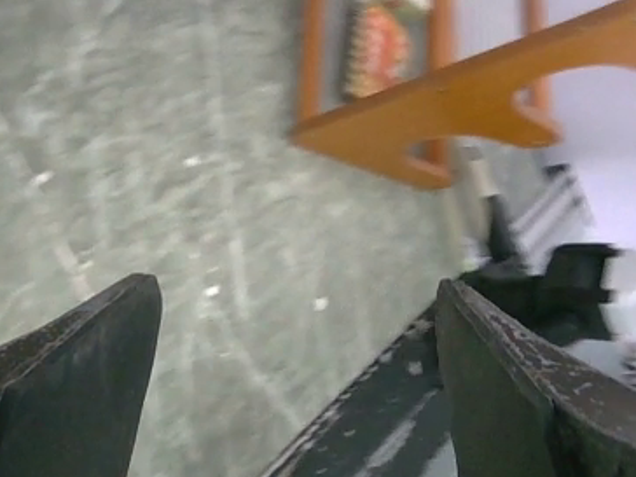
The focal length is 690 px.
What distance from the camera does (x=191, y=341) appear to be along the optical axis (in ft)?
1.567

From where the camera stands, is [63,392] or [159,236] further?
[159,236]

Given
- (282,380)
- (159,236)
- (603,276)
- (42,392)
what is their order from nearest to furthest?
(42,392) < (159,236) < (282,380) < (603,276)

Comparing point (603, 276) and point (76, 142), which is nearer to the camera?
point (76, 142)

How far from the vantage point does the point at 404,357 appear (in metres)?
0.629

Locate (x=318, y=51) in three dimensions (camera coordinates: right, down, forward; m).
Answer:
(0.001, -0.158, 0.571)

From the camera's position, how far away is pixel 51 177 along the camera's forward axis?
42.3 centimetres

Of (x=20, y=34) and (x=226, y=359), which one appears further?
(x=226, y=359)

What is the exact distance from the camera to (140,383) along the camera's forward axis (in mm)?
140

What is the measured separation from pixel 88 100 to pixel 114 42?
0.049 metres

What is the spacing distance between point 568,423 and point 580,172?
88.4 cm

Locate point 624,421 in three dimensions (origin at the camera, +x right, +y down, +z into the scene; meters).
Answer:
(0.033, 0.020, 0.074)

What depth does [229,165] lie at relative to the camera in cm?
51.9

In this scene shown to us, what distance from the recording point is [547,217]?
2.782 feet

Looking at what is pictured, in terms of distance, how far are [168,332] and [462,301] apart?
36.9 cm

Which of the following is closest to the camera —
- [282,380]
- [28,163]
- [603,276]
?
[28,163]

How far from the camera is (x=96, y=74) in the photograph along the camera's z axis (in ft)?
1.487

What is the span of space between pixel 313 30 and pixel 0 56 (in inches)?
10.18

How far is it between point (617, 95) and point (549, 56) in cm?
47.4

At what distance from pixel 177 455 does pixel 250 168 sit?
0.215m

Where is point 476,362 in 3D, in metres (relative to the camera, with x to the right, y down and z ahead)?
(0.025, 0.020, 0.110)

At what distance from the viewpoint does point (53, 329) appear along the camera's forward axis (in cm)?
10.9

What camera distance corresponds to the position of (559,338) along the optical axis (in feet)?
2.068
